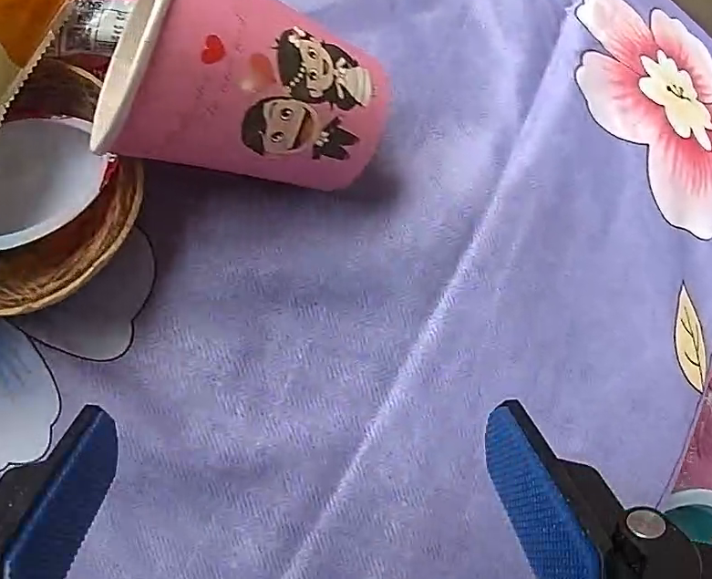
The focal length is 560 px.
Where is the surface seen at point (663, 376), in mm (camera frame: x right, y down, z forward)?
(147, 42, 236)

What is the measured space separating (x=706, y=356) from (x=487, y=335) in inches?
5.24

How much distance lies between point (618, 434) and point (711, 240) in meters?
0.121

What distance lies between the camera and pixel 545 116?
0.247 meters

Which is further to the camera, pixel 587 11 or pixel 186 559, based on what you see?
pixel 587 11

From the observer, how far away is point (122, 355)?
0.185m

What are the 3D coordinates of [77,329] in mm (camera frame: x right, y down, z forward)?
(-99, 15, 183)

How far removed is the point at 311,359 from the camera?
202 mm

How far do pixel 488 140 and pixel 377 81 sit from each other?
0.256ft

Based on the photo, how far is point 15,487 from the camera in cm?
7.6

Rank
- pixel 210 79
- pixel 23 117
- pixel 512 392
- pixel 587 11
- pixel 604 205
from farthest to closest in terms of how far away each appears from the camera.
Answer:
pixel 587 11 > pixel 604 205 > pixel 512 392 > pixel 23 117 > pixel 210 79

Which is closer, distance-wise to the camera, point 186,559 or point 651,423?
point 186,559

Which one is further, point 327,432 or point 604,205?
point 604,205

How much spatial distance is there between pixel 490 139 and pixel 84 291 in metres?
0.180

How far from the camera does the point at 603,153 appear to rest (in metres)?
0.249

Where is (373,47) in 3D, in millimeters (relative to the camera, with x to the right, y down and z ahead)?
(9, -109, 238)

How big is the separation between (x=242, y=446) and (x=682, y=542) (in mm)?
150

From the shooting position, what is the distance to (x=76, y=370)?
180 mm

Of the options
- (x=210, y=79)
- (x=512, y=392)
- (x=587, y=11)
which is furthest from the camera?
(x=587, y=11)

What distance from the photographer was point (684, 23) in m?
0.309

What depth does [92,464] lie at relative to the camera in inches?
3.74

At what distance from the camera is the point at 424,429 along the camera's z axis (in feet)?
0.676

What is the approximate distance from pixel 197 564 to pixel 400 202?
0.159 meters
